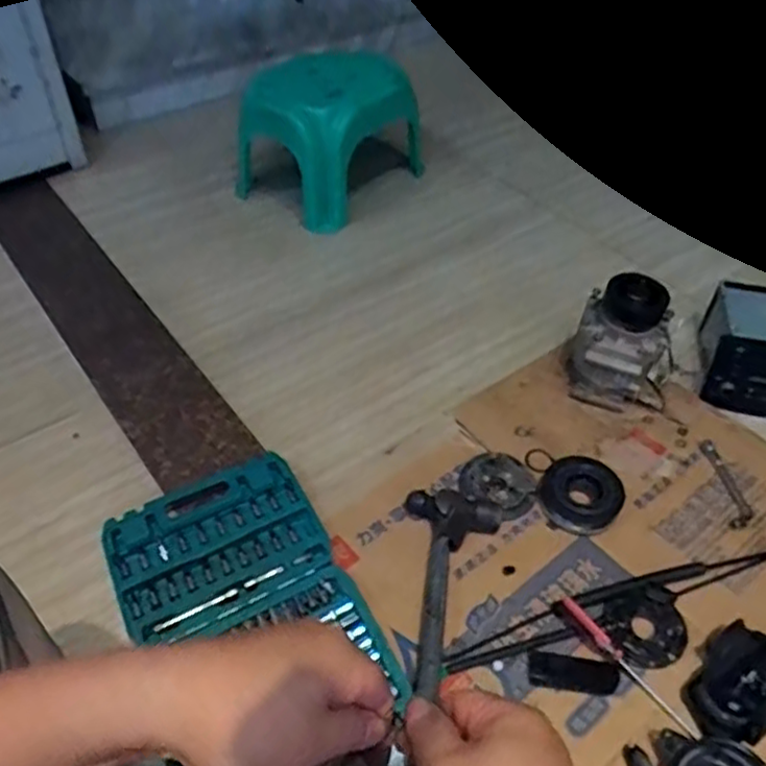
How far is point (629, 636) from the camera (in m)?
0.805
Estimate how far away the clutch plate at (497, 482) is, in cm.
96.6
